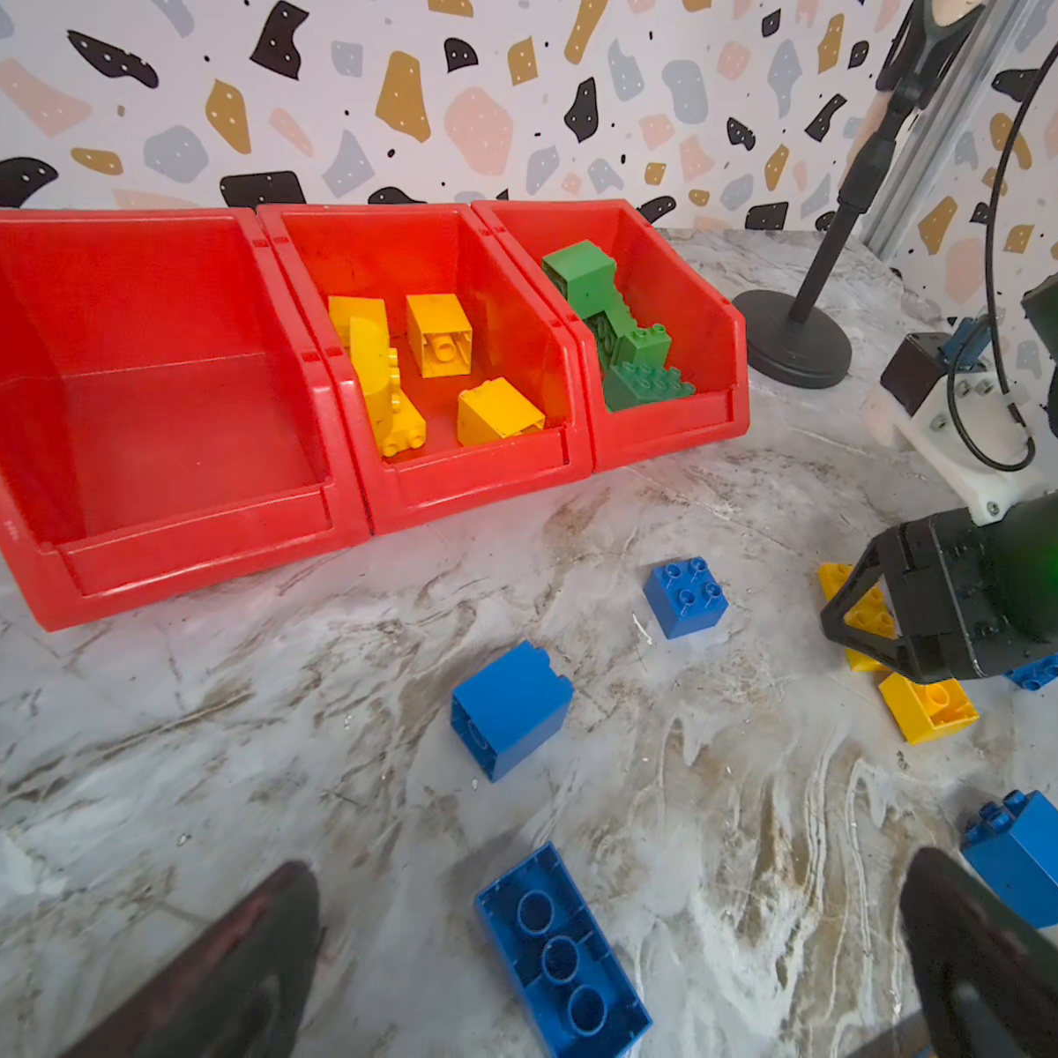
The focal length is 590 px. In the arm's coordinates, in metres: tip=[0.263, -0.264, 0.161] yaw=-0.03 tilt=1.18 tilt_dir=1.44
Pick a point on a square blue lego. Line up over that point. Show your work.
Square blue lego: pixel (575, 989)
Going straight down, the gripper lands at: (499, 1011)
Gap right in the picture ≈ 0.022 m
Gap up in the picture ≈ 0.005 m
Picture right, in the arm's axes = (cos(yaw), sin(yaw)) = (cos(-0.03), sin(-0.03)) = (1.000, -0.030)
Picture up, in the arm's axes = (-sin(yaw), cos(yaw)) = (0.030, 1.000)
Move = gap right × picture right + gap up × picture up = 0.022 × (1.000, -0.030) + 0.005 × (0.030, 1.000) = (0.022, 0.004) m
Target = tip + move = (0.263, -0.264) + (0.022, 0.004) = (0.285, -0.260) m
Length of the move = √(0.022² + 0.004²) = 0.022 m
Lined up before the move (within 0.02 m)? 0.022 ≥ 0.02, so no
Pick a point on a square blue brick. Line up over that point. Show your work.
Square blue brick: pixel (510, 703)
Going straight down, the gripper lands at: (499, 1011)
Gap right in the picture ≈ -0.010 m
Gap up in the picture ≈ 0.092 m
Picture right, in the arm's axes = (cos(yaw), sin(yaw)) = (cos(-0.03), sin(-0.03)) = (1.000, -0.030)
Picture up, in the arm's axes = (-sin(yaw), cos(yaw)) = (0.030, 1.000)
Move = gap right × picture right + gap up × picture up = -0.010 × (1.000, -0.030) + 0.092 × (0.030, 1.000) = (-0.007, 0.092) m
Target = tip + move = (0.263, -0.264) + (-0.007, 0.092) = (0.256, -0.172) m
Length of the move = √((-0.007)² + 0.092²) = 0.092 m
Lined up before the move (within 0.02 m)? 0.092 ≥ 0.02, so no
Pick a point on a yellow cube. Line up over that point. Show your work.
Yellow cube: pixel (498, 413)
Going straight down, the gripper lands at: (499, 1011)
Gap right in the picture ≈ -0.033 m
Gap up in the picture ≈ 0.250 m
Picture right, in the arm's axes = (cos(yaw), sin(yaw)) = (cos(-0.03), sin(-0.03)) = (1.000, -0.030)
Picture up, in the arm's axes = (-sin(yaw), cos(yaw)) = (0.030, 1.000)
Move = gap right × picture right + gap up × picture up = -0.033 × (1.000, -0.030) + 0.250 × (0.030, 1.000) = (-0.026, 0.251) m
Target = tip + move = (0.263, -0.264) + (-0.026, 0.251) = (0.237, -0.013) m
Length of the move = √((-0.026)² + 0.251²) = 0.252 m
Lined up before the move (within 0.02 m)? 0.252 ≥ 0.02, so no
